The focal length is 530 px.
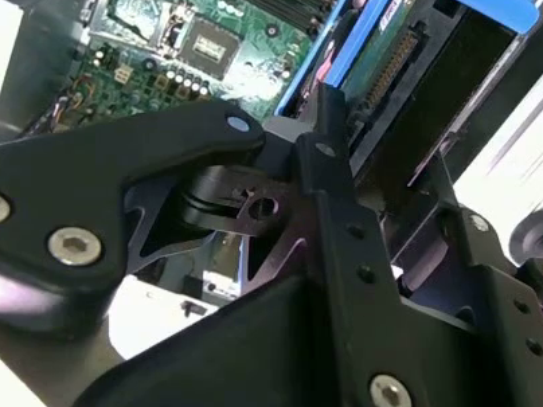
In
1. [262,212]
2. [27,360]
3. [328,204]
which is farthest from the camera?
[262,212]

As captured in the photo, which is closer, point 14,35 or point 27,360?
point 27,360

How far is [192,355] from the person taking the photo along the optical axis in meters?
0.068

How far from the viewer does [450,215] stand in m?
0.122

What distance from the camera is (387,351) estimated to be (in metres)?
0.071

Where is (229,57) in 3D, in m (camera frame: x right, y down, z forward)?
(-0.034, -0.120, 0.437)

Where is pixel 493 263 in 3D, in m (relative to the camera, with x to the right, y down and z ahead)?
(0.046, 0.013, 0.107)

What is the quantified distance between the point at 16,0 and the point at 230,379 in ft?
0.934

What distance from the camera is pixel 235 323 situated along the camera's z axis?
7.5cm

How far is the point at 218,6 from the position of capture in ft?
1.357

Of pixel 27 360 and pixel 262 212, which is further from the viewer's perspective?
pixel 262 212

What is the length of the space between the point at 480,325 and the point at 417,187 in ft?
0.160

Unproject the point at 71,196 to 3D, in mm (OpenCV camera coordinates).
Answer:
(-28, -1, 78)

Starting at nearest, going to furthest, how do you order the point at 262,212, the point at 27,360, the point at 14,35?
the point at 27,360
the point at 262,212
the point at 14,35

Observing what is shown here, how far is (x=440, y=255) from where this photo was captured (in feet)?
0.389

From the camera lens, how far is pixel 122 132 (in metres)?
0.094

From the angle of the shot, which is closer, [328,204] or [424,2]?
[328,204]

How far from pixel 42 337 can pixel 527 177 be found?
531mm

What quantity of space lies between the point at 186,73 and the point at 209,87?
22 millimetres

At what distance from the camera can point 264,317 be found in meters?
0.077

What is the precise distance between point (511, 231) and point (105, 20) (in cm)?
44.5

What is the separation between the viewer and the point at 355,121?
0.435 feet
